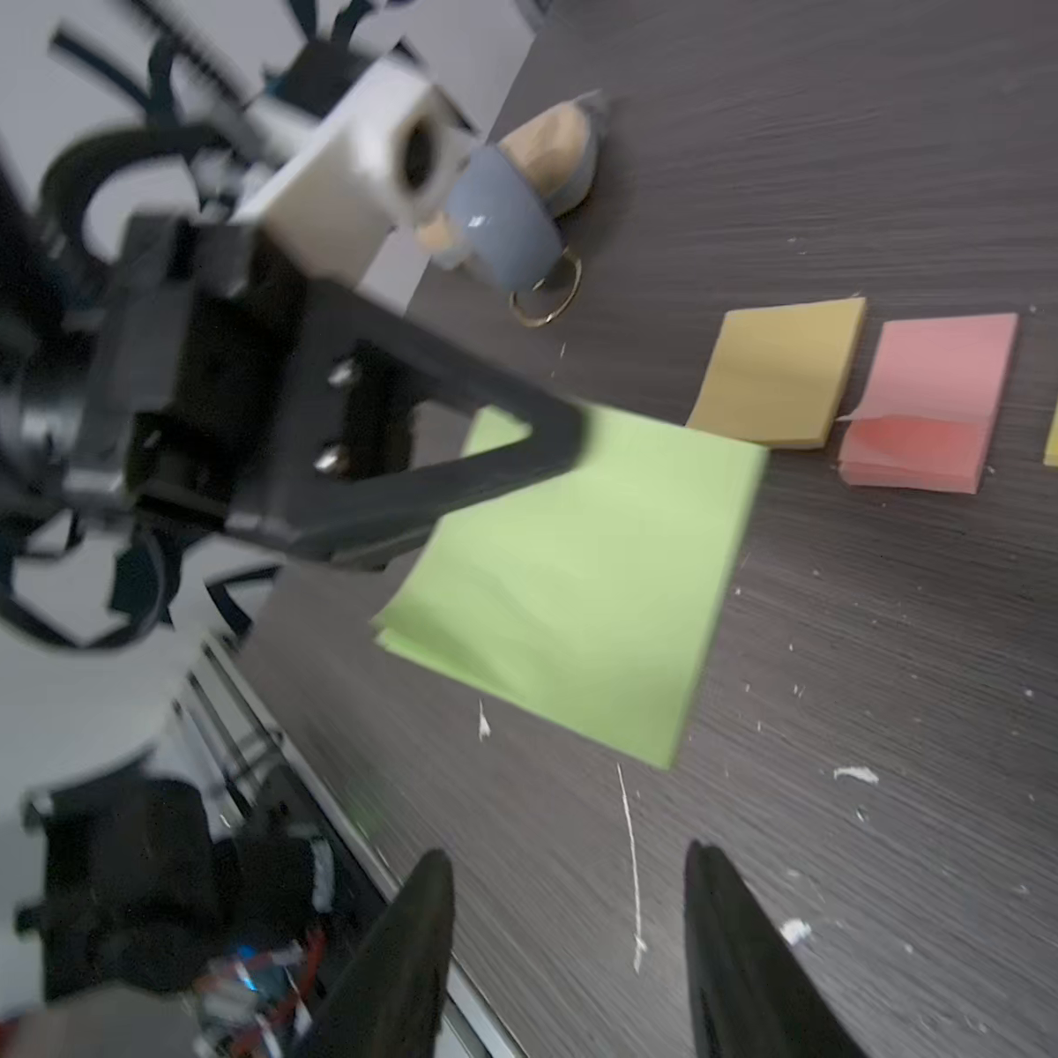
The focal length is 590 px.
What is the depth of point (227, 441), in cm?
13.8
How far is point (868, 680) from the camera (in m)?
0.240
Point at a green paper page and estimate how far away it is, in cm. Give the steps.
Pixel: (561, 597)
Opposite edges: (519, 706), (613, 409)
Span in the image = √((613 − 519)² + (706 − 409)²) = 312 px
Physical span ≈ 7.3 cm
Distance = focal length × physical span ÷ span in the image = 590 × 7.3 ÷ 312 = 13.8 cm
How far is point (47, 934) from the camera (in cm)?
25.9
